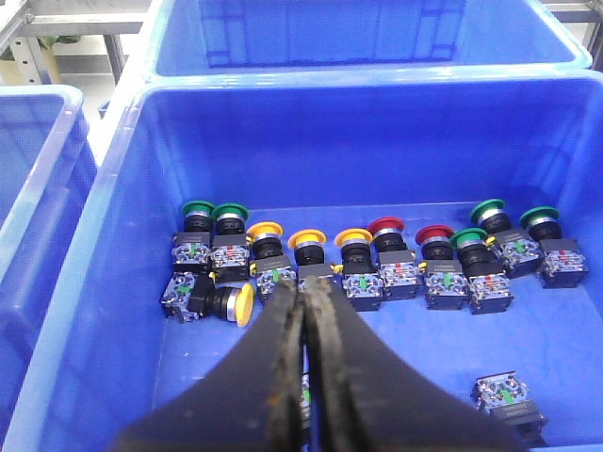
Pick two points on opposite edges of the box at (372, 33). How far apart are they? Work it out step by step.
Physical span ≈ 42.5 cm
Edge pixels: (150, 39), (565, 29)
Span in the image = √((565 - 150)² + (39 - 29)²) = 415 px
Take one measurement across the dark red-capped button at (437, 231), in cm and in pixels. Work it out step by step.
Physical span ≈ 3.4 cm
Edge pixels: (416, 238), (450, 228)
Span in the image = √((450 - 416)² + (238 - 228)²) = 35 px
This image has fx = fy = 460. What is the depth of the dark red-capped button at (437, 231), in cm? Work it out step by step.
Distance = focal length · physical span / span in the image = 460 · 3.4 / 35 = 44.7 cm
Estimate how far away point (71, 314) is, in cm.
25.2
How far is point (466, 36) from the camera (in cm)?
66.8
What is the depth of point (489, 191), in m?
0.515
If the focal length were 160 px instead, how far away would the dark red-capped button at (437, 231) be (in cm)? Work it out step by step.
Distance = focal length · physical span / span in the image = 160 · 3.4 / 35 = 15.5 cm
